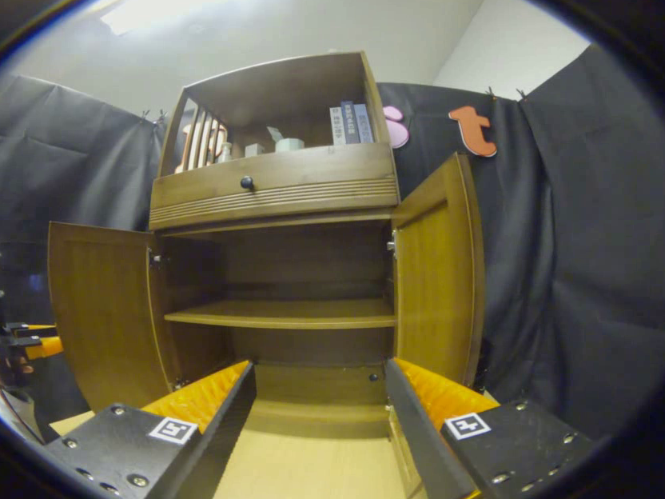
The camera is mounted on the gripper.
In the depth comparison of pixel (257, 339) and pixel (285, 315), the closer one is pixel (285, 315).
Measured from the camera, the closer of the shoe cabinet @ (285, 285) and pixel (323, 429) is pixel (323, 429).
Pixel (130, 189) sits sixty-four centimetres from the camera.
